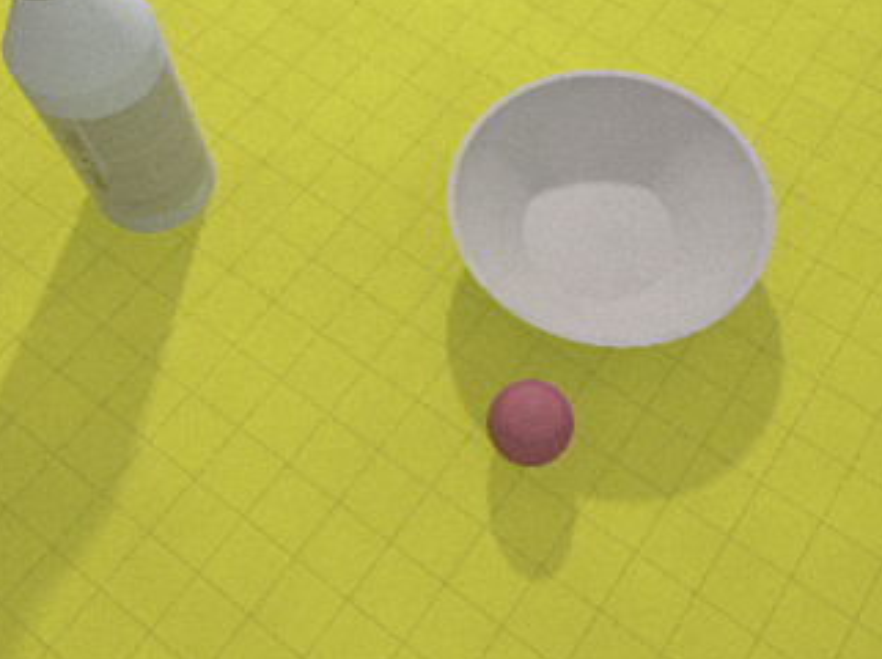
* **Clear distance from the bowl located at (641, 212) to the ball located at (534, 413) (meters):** 0.022
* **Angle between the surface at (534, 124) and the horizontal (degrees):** 45
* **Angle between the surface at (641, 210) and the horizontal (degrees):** 0
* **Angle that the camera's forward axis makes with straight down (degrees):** 24
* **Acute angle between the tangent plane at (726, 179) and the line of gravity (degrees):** 44
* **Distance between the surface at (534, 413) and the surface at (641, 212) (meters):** 0.142
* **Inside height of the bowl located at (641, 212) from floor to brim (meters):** 0.035
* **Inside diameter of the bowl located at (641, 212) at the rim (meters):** 0.151
